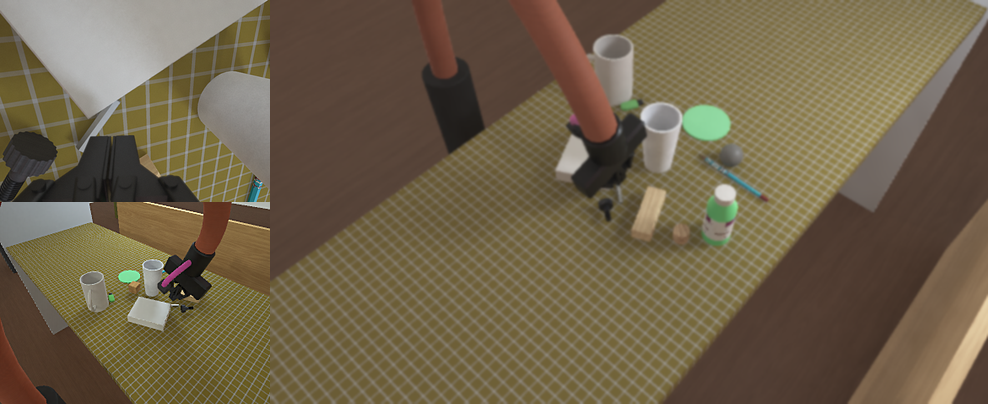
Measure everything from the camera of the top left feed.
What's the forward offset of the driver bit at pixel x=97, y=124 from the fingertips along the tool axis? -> Ignoring sideways offset, the driver bit at pixel x=97, y=124 is ahead of the fingertips along the gripper's pointing direction by 2.6 cm.
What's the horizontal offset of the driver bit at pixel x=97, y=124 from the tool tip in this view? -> In the left-right direction, the driver bit at pixel x=97, y=124 is displaced from the claw by 1.1 cm left.
